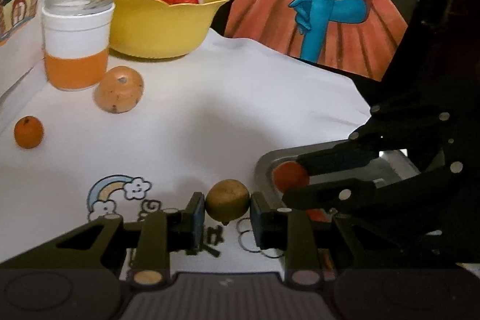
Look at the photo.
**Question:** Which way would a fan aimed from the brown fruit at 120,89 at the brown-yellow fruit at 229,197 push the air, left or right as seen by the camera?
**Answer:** Right

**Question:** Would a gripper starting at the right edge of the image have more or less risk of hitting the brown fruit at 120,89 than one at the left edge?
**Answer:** Less

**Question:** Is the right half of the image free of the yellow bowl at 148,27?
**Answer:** Yes

